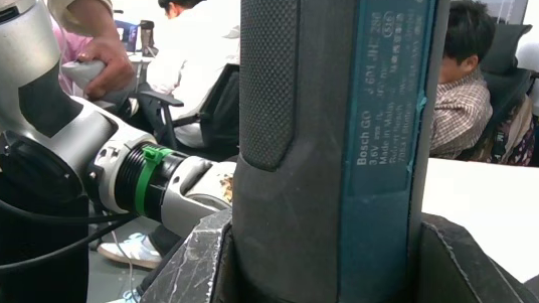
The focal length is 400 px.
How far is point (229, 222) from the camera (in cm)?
8.3
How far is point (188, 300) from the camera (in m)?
0.061
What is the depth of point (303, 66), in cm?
6.1
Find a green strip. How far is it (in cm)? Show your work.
Pixel: (153, 155)
Opposite edges: (135, 202), (158, 149)
Size in the image = √((158 - 135)² + (202 - 149)²) = 58 px
Actual size ≈ 4.1 cm
Distance from the camera = focal length · actual size / size in the image = 400 · 4.1 / 58 = 28.3 cm
